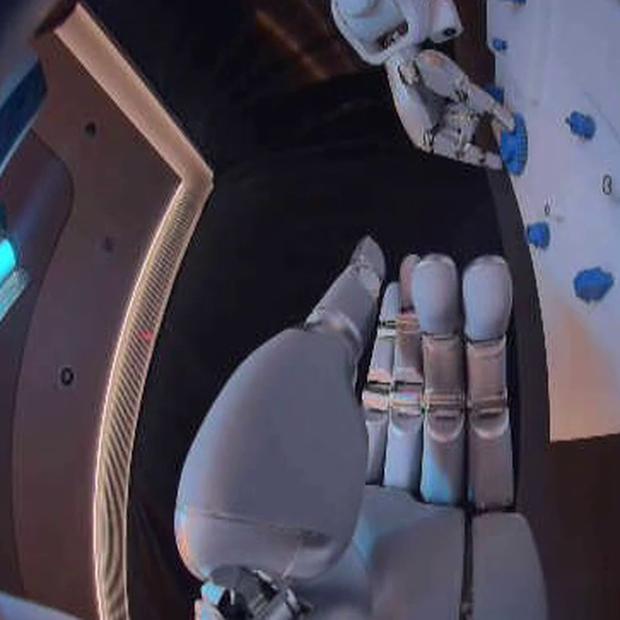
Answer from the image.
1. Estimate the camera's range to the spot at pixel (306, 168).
94.2 centimetres.
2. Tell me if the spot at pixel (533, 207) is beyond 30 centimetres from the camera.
Nope.
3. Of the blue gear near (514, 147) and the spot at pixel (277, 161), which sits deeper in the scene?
The spot at pixel (277, 161).
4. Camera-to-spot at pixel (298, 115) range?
95.8 centimetres.
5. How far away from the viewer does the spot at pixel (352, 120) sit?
88.2 centimetres.
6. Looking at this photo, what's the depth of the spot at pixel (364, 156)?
80.2 centimetres.
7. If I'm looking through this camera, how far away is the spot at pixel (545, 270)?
14.1 centimetres.
